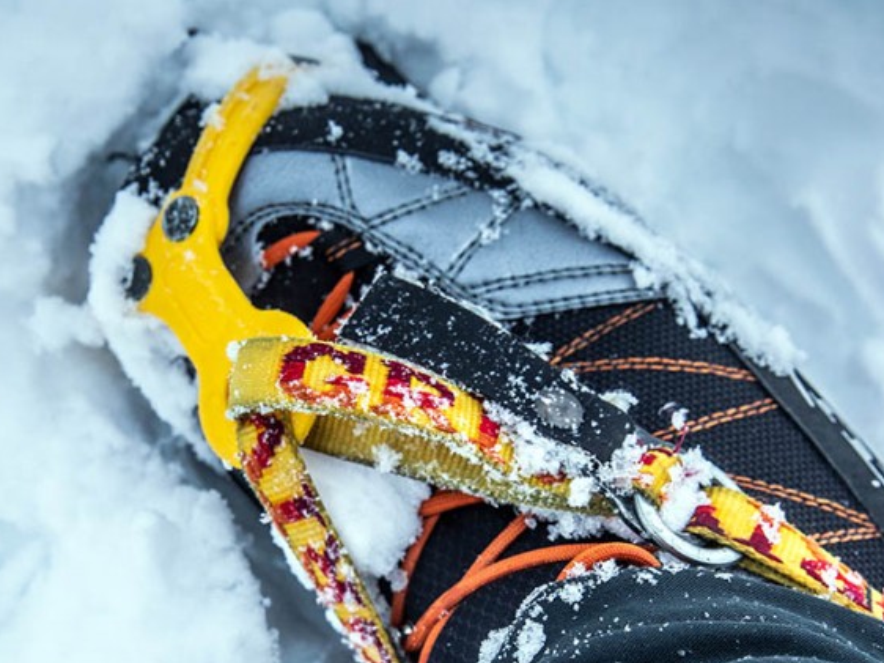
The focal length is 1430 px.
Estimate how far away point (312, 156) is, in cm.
34.7
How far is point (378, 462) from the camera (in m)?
0.325
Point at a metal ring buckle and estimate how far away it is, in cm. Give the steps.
Position in the image: (681, 537)
Opposite edges: (634, 506), (738, 558)
Size in pixels = sqrt((738 - 634)**2 + (558 - 506)**2) = 116 px
True size ~ 2.4 cm
Distance = focal length * true size / size in pixels = 1430 * 2.4 / 116 = 29.6 cm
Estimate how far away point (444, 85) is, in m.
0.378
